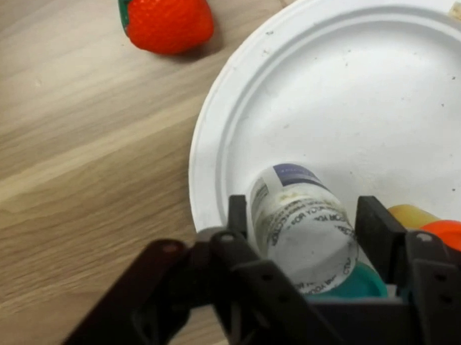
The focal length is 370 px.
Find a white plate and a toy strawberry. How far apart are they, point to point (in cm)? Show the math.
White plate: pixel (385, 88), depth ≈ 22.0 cm
Toy strawberry: pixel (164, 10), depth ≈ 17.6 cm
Difference across the image ≈ 12.6 cm
Depth difference = 22.0 − 17.6 = 4.4 cm
Total distance = √(difference across the image² + depth difference²) = √(12.6² + 4.4²) = 13.3 cm
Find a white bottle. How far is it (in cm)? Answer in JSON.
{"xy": [305, 234], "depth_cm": 14.4}
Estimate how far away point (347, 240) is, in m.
0.15
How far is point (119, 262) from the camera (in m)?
0.25
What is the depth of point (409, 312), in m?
0.09
